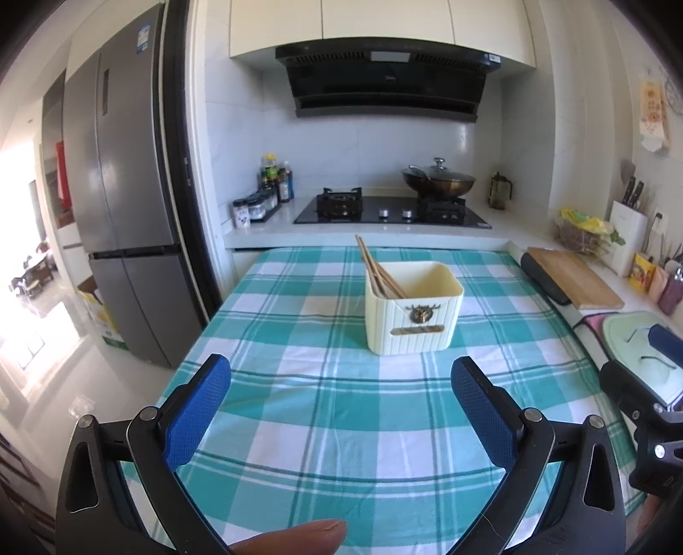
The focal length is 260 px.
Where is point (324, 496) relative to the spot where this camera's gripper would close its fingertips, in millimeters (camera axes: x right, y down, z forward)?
(-19, 233, 121)

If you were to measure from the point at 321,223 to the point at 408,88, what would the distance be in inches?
29.57

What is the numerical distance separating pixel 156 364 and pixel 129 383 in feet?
0.829

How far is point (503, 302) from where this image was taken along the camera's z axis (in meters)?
0.576

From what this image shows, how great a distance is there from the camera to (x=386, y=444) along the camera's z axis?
31.7 cm

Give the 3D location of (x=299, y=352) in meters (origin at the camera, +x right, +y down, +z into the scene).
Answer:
(-0.075, 0.132, 0.481)

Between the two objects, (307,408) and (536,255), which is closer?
(307,408)

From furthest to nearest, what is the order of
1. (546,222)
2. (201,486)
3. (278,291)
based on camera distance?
(546,222)
(278,291)
(201,486)

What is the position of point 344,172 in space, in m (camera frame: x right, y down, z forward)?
(0.027, -0.575, 1.293)

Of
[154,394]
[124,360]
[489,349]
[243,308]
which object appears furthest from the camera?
[124,360]

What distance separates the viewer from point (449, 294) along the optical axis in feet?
1.521

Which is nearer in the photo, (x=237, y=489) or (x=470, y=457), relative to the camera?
(x=237, y=489)

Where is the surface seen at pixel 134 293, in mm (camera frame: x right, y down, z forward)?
(-1033, 56, 1038)

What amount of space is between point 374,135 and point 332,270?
33.22 inches

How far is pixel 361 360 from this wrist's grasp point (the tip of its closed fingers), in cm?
34.8

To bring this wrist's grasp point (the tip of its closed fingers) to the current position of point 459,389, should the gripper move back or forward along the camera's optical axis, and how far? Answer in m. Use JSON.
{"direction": "back", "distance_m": 0.030}

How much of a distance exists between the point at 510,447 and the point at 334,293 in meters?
0.599

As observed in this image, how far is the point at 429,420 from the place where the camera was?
1.119 ft

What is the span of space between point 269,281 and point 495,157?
51.44 inches

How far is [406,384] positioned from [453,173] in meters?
0.881

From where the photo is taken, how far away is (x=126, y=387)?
1167 millimetres

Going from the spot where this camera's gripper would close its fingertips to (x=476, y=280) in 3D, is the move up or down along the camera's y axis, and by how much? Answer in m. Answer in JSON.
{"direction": "up", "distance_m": 0.042}

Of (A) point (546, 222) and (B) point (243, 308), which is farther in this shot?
(A) point (546, 222)

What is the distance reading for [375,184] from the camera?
1.309 meters

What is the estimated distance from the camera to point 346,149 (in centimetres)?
122.9

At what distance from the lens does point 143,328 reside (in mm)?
1163

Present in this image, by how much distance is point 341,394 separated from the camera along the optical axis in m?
0.398
